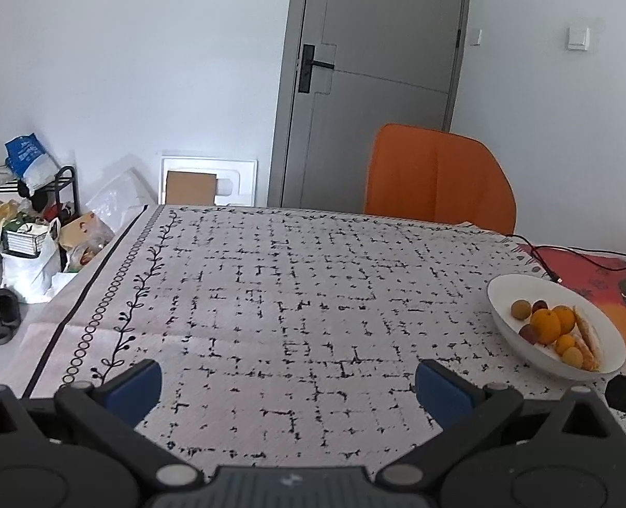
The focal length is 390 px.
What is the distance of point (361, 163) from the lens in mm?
1890

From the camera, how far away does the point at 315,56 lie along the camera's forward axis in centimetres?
162.2

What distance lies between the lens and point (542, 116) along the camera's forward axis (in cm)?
117.8

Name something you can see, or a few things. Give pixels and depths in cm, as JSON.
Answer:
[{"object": "patterned tablecloth", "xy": [294, 309], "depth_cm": 40.1}, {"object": "cluttered rack", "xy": [17, 187], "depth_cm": 147.1}, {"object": "grey interior door", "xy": [377, 65], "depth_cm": 168.0}, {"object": "orange chair", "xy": [439, 179], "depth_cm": 99.4}]

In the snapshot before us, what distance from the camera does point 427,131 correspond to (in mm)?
987

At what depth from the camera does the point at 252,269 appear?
462 millimetres

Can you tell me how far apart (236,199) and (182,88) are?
60.9 centimetres

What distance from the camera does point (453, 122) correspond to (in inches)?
71.71

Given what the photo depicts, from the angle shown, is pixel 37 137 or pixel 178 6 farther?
pixel 37 137

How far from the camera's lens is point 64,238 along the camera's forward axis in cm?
148.9

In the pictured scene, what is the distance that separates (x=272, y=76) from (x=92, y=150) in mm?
946

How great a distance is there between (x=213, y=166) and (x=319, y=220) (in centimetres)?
126.6

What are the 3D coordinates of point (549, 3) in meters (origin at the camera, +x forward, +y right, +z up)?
(1.017, 0.901, 0.947)

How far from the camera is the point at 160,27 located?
4.750 feet

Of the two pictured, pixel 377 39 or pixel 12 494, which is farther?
pixel 377 39

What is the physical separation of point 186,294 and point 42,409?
12.84 inches

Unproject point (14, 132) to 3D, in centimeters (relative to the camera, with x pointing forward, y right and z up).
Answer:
(149.1, -153.3, 66.0)

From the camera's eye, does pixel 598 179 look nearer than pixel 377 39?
Yes
